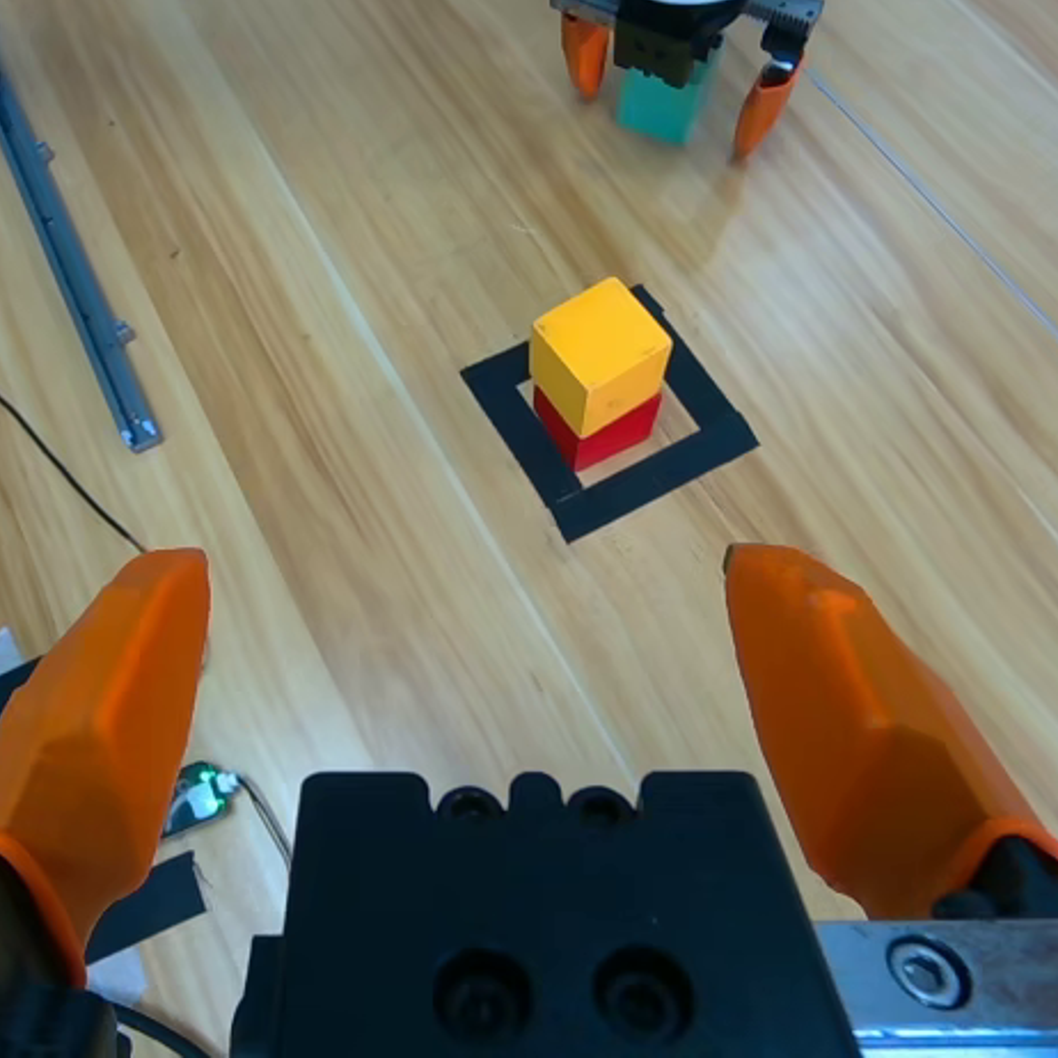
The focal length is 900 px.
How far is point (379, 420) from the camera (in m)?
0.43
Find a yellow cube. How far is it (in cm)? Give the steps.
Location: (598, 349)
Opposite edges: (541, 390), (655, 322)
Span in the image = √((655 - 541)² + (390 - 322)²) = 133 px
Physical span ≈ 5.3 cm
Depth = focal length · physical span / span in the image = 900 · 5.3 / 133 = 35.9 cm
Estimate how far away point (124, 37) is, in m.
0.53
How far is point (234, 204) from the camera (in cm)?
48.2
